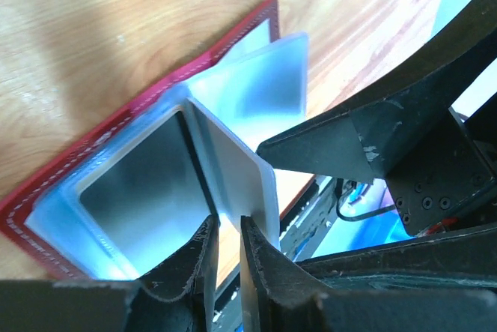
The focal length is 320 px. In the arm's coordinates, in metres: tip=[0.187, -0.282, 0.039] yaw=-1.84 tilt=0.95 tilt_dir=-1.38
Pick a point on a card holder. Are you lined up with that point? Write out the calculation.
Card holder: at (165, 168)
Spot straight below the gripper: (191, 202)
Offset right in the image ≈ -0.014 m
Offset up in the image ≈ 0.025 m
Image right, in the arm's axes = (cos(yaw), sin(yaw)) = (cos(-1.84), sin(-1.84)) = (-0.266, -0.964)
Image up, in the arm's axes = (-sin(yaw), cos(yaw)) = (0.964, -0.266)
Move = offset right * image right + offset up * image up = -0.014 * (-0.266, -0.964) + 0.025 * (0.964, -0.266) = (0.028, 0.007) m
Target = tip + move = (0.187, -0.282) + (0.028, 0.007) = (0.215, -0.275) m
Length of the move = sqrt(0.028^2 + 0.007^2) = 0.029 m
Lined up (within 0.02 m)? 0.029 >= 0.02, so no
